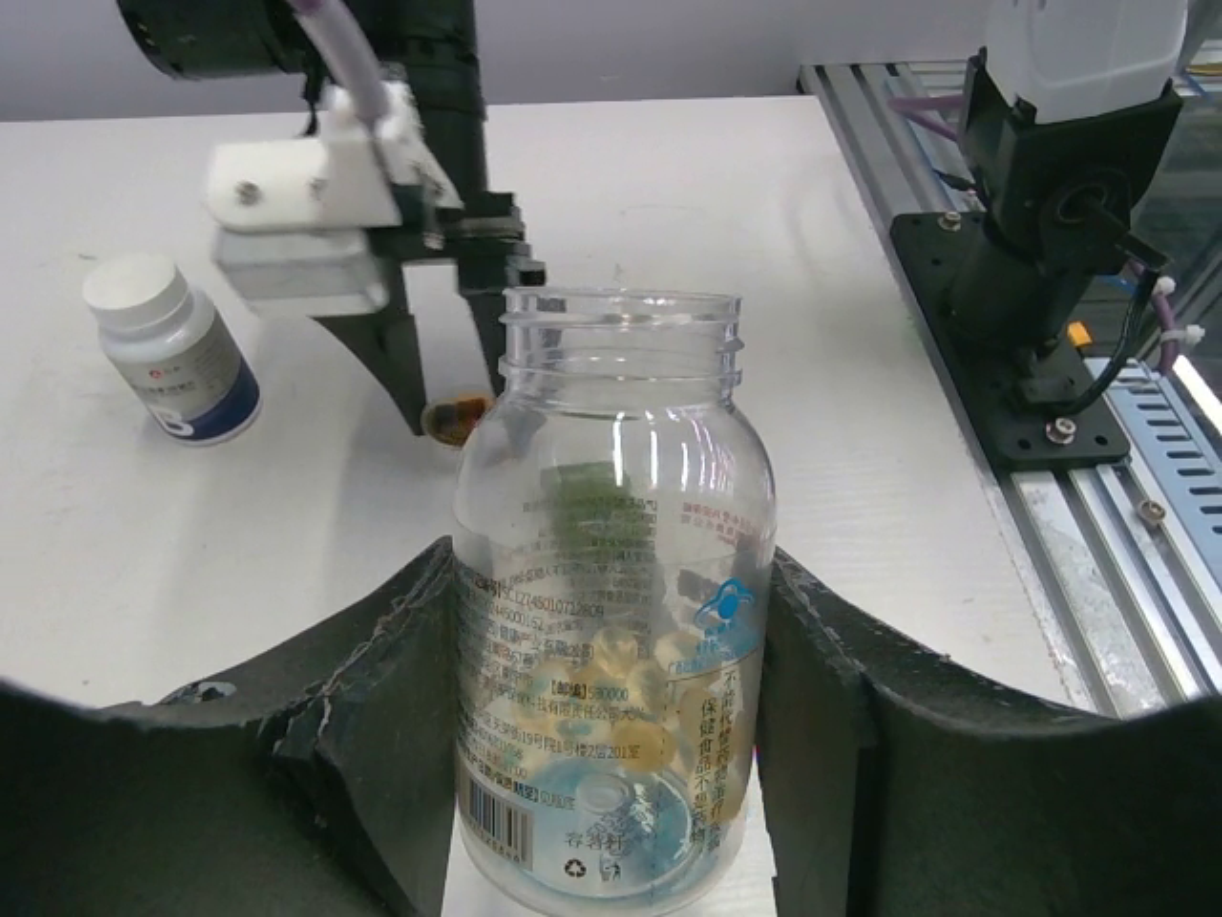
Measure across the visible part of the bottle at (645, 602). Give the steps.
Physical size ~ 4.6 cm
Endpoints: (459, 602), (766, 602)
Size in pixels = 766 - 459 = 307 px
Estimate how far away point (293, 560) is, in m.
0.335
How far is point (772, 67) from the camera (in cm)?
61.4
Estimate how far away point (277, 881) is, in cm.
6.6
